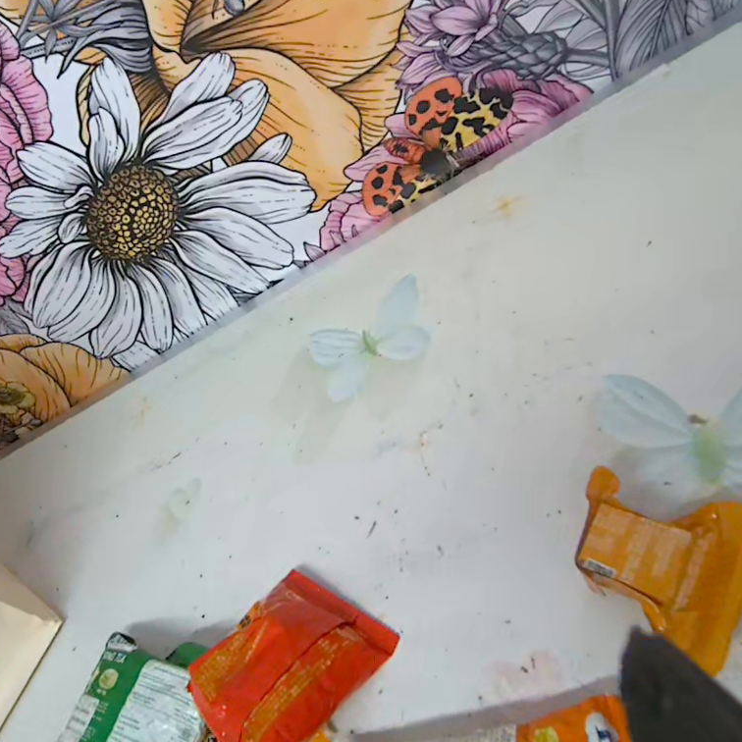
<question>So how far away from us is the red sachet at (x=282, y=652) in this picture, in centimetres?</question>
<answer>34.6 centimetres</answer>
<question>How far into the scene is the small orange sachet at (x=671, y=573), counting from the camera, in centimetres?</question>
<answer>28.6 centimetres</answer>
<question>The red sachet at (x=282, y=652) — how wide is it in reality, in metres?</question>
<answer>0.066 metres</answer>
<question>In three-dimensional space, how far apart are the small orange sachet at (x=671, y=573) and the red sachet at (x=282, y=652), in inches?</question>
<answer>7.5 inches</answer>
